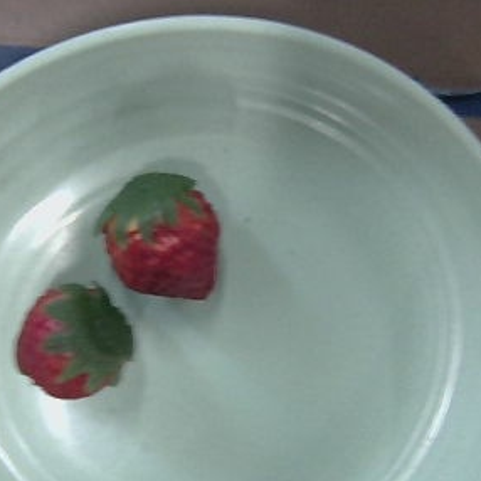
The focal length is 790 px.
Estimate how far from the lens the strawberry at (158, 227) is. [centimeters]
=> around 19 centimeters
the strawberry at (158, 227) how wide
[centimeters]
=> around 3 centimeters
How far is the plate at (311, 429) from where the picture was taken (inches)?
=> around 10 inches
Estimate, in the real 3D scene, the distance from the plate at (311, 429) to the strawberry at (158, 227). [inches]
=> around 3 inches
